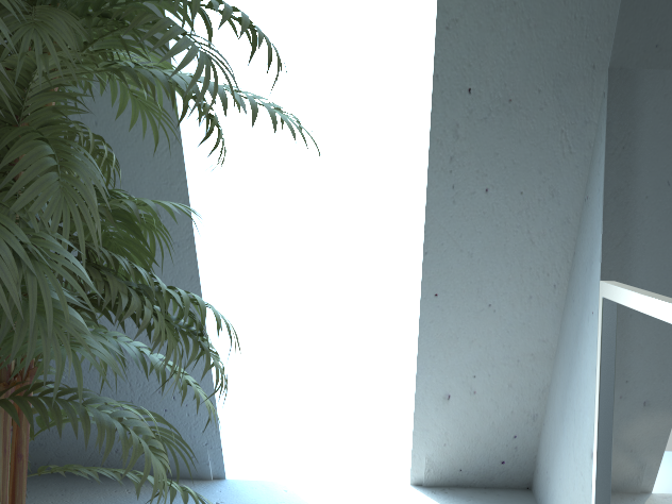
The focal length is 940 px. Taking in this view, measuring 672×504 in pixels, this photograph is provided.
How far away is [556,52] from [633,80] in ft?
0.98

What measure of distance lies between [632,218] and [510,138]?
0.53 metres

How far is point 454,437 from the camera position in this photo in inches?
128

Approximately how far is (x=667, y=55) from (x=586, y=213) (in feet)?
2.59

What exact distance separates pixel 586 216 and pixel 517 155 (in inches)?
10.1

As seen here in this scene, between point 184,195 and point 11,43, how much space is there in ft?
4.87

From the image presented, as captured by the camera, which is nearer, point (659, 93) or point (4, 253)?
point (4, 253)

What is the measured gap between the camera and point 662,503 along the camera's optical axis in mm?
1748

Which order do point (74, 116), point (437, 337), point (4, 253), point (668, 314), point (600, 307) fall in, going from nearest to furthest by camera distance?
point (4, 253), point (668, 314), point (600, 307), point (74, 116), point (437, 337)

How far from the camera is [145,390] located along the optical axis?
3.19 meters

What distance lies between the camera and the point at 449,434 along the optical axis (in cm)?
323

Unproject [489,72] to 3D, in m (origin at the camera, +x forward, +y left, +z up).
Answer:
(2.36, -0.39, 0.45)

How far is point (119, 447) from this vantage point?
3385 mm

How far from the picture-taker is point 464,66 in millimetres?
2356

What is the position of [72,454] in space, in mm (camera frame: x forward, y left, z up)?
(3427, 926, -715)

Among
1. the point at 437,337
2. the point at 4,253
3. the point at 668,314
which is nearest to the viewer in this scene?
the point at 4,253

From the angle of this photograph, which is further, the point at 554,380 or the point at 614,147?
the point at 554,380

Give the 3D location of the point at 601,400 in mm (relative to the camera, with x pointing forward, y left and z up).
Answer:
(1748, -498, -279)

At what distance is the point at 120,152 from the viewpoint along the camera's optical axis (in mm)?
2600

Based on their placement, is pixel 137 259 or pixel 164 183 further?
pixel 164 183

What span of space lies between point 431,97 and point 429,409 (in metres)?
1.18

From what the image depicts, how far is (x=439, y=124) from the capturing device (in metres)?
2.47

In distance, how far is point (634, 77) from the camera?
2.05 meters
